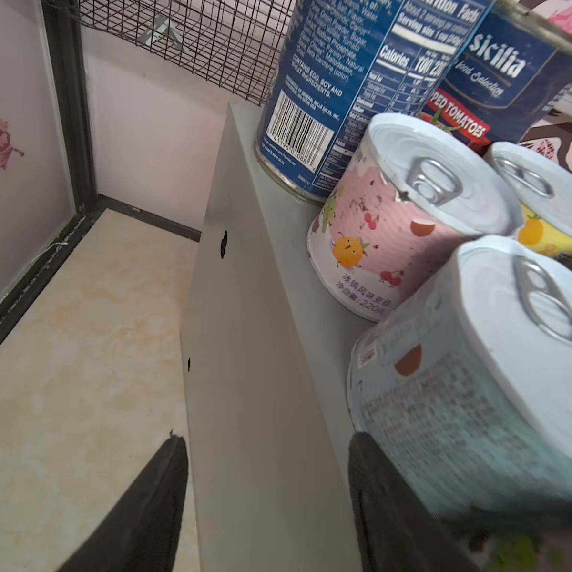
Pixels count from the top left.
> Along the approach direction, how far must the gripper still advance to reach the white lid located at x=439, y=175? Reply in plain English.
The white lid located at x=439, y=175: 74mm.
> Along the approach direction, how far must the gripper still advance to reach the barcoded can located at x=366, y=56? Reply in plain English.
The barcoded can located at x=366, y=56: 101mm.
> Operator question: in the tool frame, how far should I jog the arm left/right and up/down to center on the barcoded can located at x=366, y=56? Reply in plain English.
Move 46mm right and 104mm up.
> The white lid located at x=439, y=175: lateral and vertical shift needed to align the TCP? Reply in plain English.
Correction is 74mm right and 61mm up.
